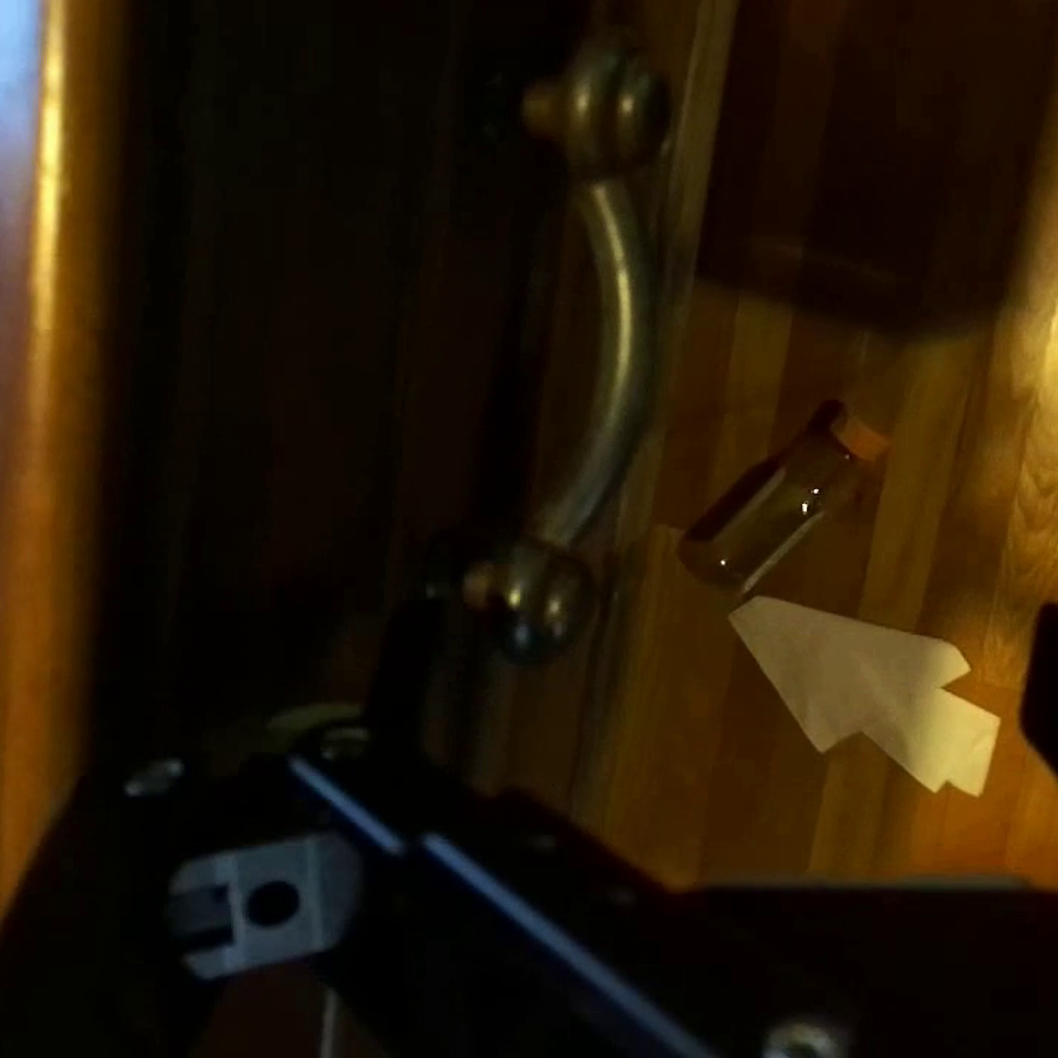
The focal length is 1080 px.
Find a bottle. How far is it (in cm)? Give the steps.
Location: (804, 479)
Edge pixels: (698, 577), (865, 425)
Size in pixels = √((865 − 698)² + (577 − 425)²) = 226 px
True size ≈ 20.7 cm
Depth = focal length × true size ÷ size in pixels = 1080 × 20.7 ÷ 226 = 98.9 cm
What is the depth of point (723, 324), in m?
0.982
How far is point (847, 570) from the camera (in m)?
0.949
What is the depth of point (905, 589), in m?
0.926
